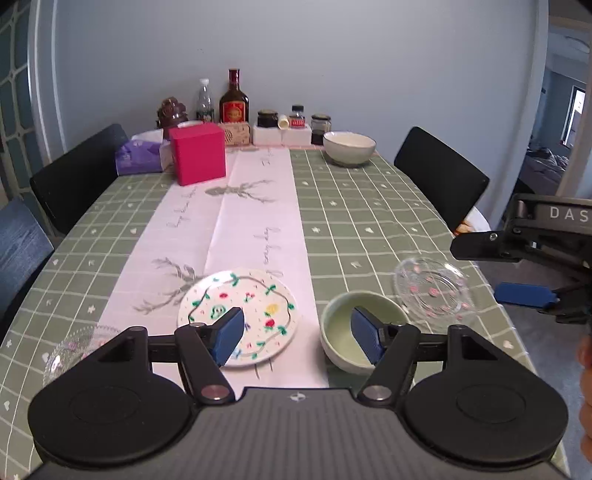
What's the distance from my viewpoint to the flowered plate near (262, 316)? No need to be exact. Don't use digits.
Three hundred thirty-one millimetres.

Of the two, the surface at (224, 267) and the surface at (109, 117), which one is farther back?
The surface at (109, 117).

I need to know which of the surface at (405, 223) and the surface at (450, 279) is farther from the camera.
The surface at (405, 223).

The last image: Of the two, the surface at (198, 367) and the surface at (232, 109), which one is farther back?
The surface at (232, 109).

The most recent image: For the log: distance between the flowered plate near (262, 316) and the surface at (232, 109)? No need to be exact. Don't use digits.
Seven hundred thirty millimetres.

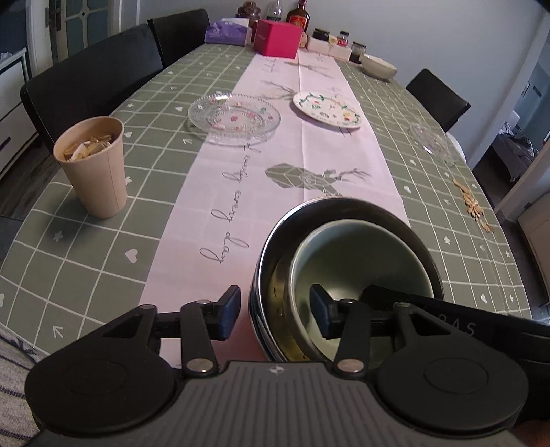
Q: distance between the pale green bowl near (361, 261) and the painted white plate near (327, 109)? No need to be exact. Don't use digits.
Four hundred twenty-one millimetres.

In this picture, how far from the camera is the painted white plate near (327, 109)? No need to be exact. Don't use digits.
Four hundred eighty-four millimetres.

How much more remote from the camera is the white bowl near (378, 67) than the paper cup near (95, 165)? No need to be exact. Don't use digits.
Five hundred eighty-nine millimetres.

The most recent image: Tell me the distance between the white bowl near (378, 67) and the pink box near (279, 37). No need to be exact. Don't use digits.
Three hundred ninety-two millimetres.

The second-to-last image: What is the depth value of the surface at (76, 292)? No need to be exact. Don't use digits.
Three hundred twenty-seven millimetres.

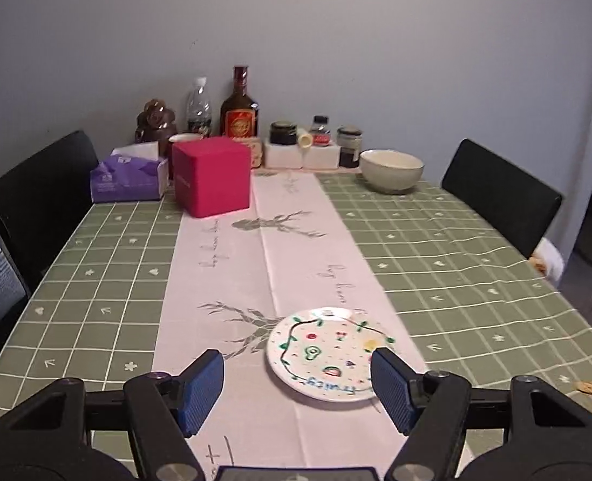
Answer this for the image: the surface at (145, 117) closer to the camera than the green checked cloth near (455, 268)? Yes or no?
No.

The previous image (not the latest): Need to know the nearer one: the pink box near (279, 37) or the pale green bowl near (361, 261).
The pale green bowl.

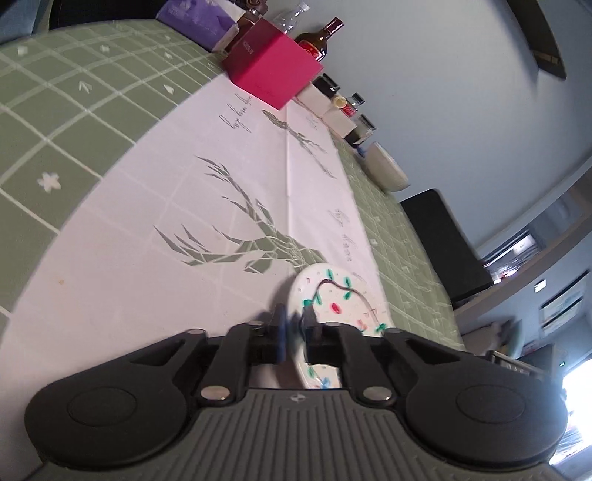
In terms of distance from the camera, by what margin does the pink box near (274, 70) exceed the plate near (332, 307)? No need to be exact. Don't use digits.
One hundred ninety-three millimetres.

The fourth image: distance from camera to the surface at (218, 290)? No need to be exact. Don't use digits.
One hundred fifty-one millimetres.

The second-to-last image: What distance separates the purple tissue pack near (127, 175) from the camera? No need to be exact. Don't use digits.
Seven hundred fifty-five millimetres.

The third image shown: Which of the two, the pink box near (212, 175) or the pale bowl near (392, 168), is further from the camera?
The pale bowl.

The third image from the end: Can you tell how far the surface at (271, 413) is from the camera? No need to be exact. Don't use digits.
Forty-five millimetres.

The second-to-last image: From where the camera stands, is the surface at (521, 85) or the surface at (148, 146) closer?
The surface at (148, 146).

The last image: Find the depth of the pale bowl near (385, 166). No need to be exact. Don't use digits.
Six hundred forty-five millimetres.

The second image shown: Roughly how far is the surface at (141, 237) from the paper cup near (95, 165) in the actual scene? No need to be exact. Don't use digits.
Eighty-seven millimetres.

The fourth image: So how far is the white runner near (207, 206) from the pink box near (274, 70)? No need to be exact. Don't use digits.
Three hundred thirty-six millimetres.

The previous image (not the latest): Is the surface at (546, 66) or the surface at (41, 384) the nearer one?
The surface at (41, 384).

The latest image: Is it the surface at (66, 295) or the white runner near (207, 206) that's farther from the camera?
The white runner near (207, 206).

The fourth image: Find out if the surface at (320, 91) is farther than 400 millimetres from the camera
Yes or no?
Yes.

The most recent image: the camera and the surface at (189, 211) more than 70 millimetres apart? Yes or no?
Yes.

